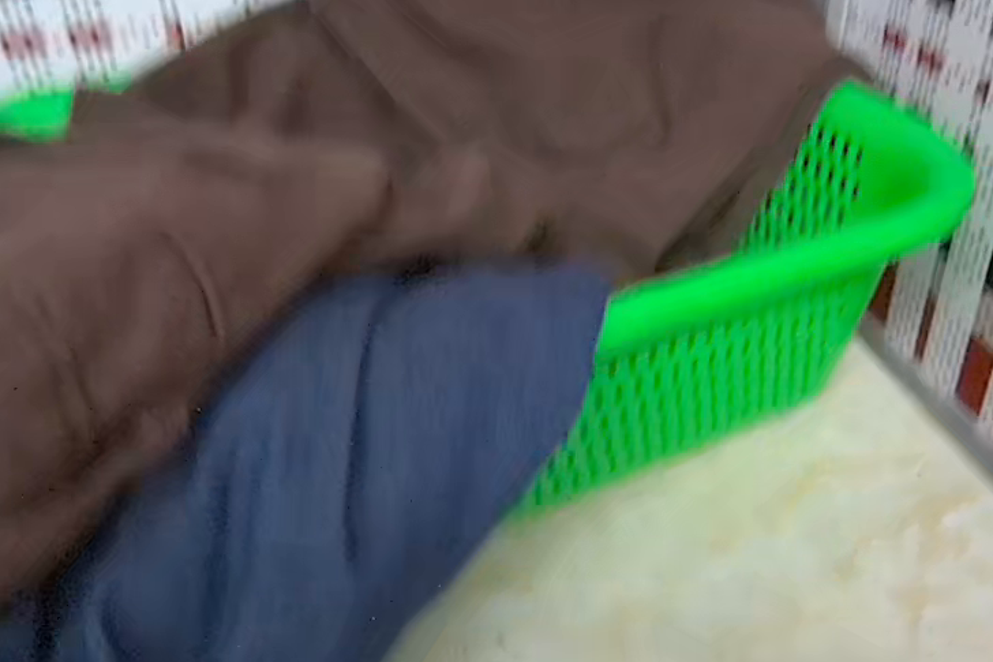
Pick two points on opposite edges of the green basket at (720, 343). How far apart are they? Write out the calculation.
True size ≈ 19.4 cm
Edge pixels: (540, 507), (940, 136)
Size in pixels = √((940 − 540)² + (507 − 136)²) = 546 px
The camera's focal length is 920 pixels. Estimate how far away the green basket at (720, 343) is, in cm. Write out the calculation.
Distance from the camera = focal length × true size / size in pixels = 920 × 19.4 / 546 = 32.7 cm
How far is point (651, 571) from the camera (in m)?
0.321
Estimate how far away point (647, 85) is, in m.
0.408
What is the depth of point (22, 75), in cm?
45.8
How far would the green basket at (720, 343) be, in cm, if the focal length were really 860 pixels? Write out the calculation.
Distance from the camera = focal length × true size / size in pixels = 860 × 19.4 / 546 = 30.6 cm
